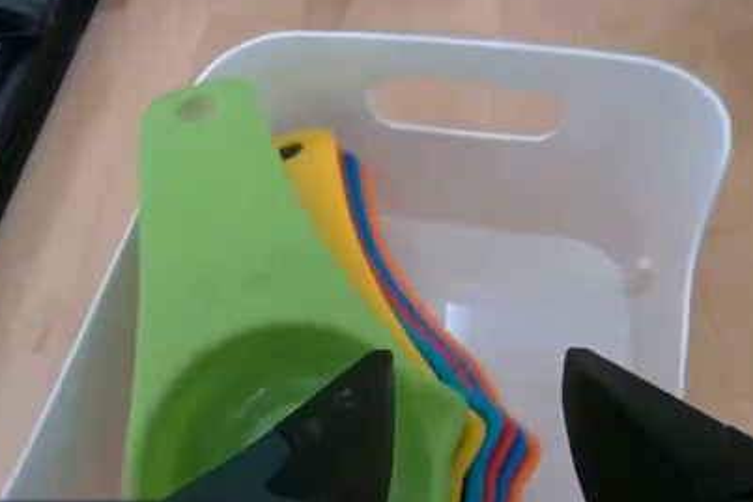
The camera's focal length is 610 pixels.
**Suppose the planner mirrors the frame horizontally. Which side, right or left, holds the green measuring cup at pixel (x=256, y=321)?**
right

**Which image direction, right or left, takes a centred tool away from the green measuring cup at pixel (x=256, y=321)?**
right

